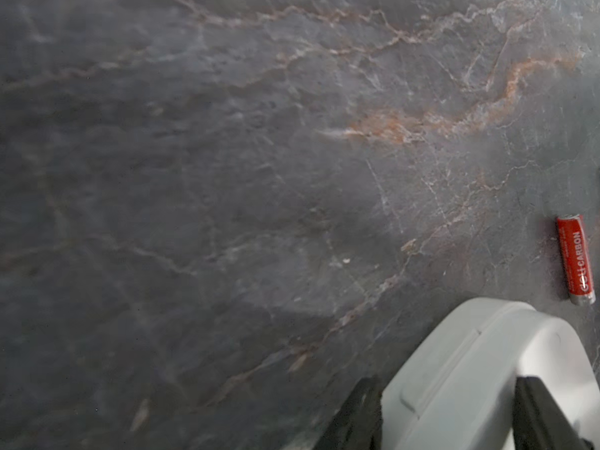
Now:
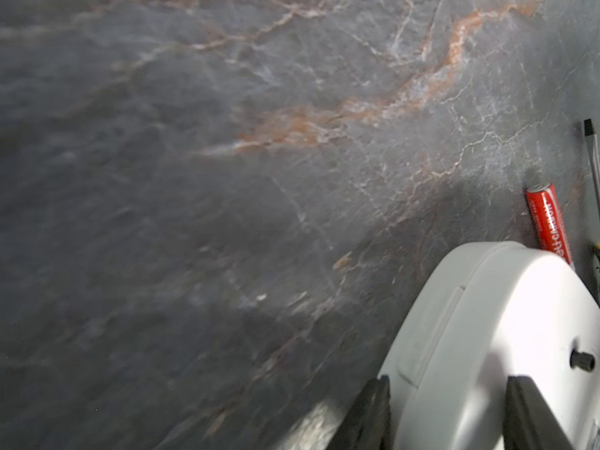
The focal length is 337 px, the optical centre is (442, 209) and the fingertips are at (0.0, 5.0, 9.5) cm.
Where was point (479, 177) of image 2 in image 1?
[520, 197]
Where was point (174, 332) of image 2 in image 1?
[282, 273]
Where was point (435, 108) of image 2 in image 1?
[492, 131]
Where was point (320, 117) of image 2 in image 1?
[407, 121]
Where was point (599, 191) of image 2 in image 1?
out of view
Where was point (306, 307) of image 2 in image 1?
[377, 278]
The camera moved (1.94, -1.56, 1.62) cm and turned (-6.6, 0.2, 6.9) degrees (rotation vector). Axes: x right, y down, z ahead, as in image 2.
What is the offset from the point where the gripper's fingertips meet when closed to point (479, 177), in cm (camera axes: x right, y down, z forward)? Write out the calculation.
In image 1: (520, 197)
Lens distortion: small
Without the rotation = (520, 197) rotated by (6.6, -0.2, -6.9) degrees = (515, 149)
Shift in x = 515 − 479 = 36 px
Pixels from centre = 515 − 442 = 73 px
Depth = (focal length × move right − pixels from centre × move ahead) / shift = (337 × 1.94 − 73 × 1.62) / 36 = (653.78 − 118.26) / 36 = 535.52 / 36 = 14.9 cm
Right of the camera = (x − centre x) × depth / focal length = (479 − 442) × 14.9 / 337 = 1.6 cm
Down from the camera = (y − centre y) × depth / focal length = (177 − 209) × 14.9 / 337 = -1.4 cm
From the fingertips = (right, down, depth) − fingertips = (1.6, -1.4, 14.9) − (0.0, 5.0, 9.5) = (1.6, -6.4, 5.4) cm
Between the fingers? no
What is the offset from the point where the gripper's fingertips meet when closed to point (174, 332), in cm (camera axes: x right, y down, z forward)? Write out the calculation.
In image 1: (282, 273)
Lens distortion: small
Without the rotation = (282, 273) rotated by (6.6, -0.2, -6.9) degrees = (290, 252)
Shift in x = 290 − 174 = 116 px
Pixels from centre = 290 − 442 = -152 px
Depth = (focal length × move right − pixels from centre × move ahead) / shift = (337 × 1.94 − (-152) × 1.62) / 116 = (653.78 − (-246.24)) / 116 = 900.02 / 116 = 7.8 cm
Right of the camera = (x − centre x) × depth / focal length = (174 − 442) × 7.8 / 337 = -6.2 cm
Down from the camera = (y − centre y) × depth / focal length = (332 − 209) × 7.8 / 337 = 2.8 cm
From the fingertips = (right, down, depth) − fingertips = (-6.2, 2.8, 7.8) − (0.0, 5.0, 9.5) = (-6.2, -2.2, -1.7) cm
Between the fingers? no
